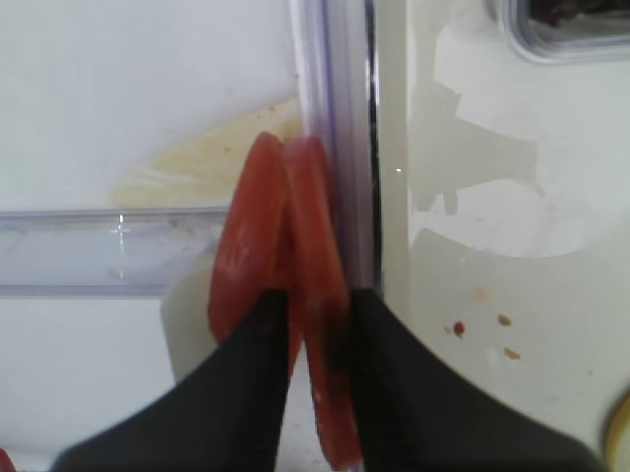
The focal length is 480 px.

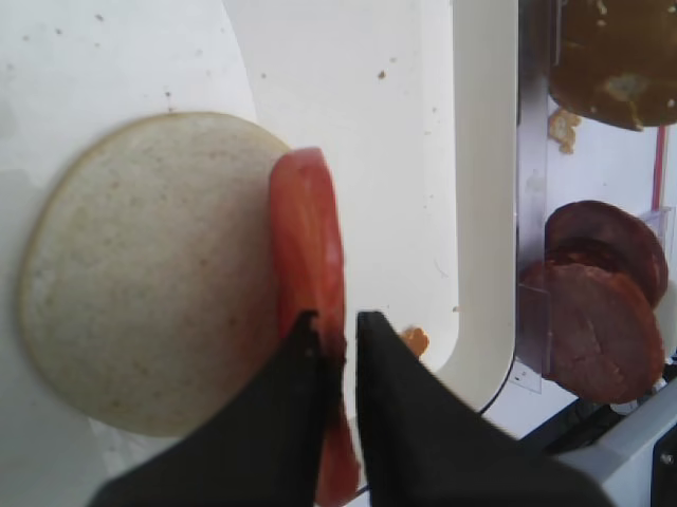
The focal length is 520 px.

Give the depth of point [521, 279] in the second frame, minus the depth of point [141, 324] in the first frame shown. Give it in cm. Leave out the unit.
3.9

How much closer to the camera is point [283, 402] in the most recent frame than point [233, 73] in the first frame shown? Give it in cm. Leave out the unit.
7.1

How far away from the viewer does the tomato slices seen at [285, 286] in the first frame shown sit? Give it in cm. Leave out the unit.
11.6

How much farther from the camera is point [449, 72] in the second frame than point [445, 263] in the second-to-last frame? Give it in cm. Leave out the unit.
4.6

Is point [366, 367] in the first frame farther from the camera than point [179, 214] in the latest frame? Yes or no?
No

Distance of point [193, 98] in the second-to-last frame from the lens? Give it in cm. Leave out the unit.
15.4

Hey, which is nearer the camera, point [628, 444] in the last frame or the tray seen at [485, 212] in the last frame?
tray seen at [485, 212] in the last frame

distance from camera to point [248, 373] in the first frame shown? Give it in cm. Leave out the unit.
7.9

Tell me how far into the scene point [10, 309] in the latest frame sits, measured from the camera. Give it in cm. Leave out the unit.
13.2

